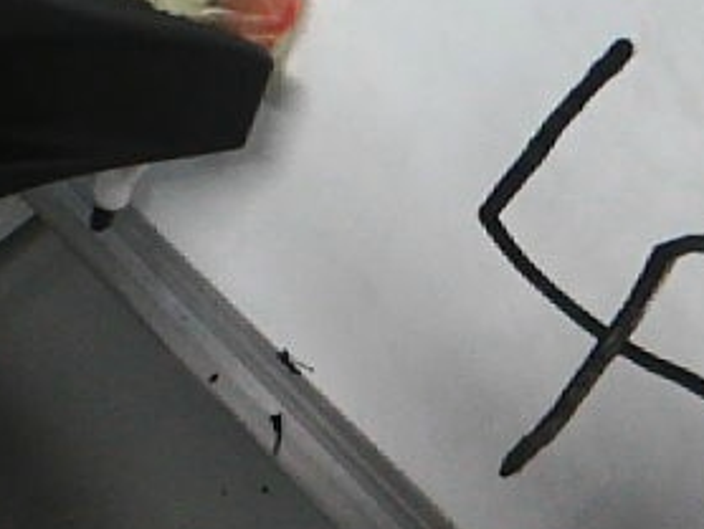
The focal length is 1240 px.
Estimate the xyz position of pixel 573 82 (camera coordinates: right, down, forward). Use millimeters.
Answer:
(38, -32, 213)

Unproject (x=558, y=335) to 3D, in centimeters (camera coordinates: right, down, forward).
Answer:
(3.7, 1.3, 22.5)

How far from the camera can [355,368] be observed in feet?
0.84

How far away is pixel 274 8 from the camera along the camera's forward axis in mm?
242

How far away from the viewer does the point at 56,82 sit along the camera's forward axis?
198mm

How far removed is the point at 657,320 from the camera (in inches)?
8.37

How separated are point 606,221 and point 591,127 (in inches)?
0.65

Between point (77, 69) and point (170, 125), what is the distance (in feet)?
0.07

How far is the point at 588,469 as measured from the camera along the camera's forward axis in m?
0.23

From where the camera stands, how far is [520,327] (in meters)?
0.23

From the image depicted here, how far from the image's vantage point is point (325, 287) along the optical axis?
0.844 ft

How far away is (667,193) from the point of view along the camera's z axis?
20.7 centimetres

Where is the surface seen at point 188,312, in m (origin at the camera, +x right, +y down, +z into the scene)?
(-0.037, 0.011, 0.282)

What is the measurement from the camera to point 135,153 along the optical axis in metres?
0.21
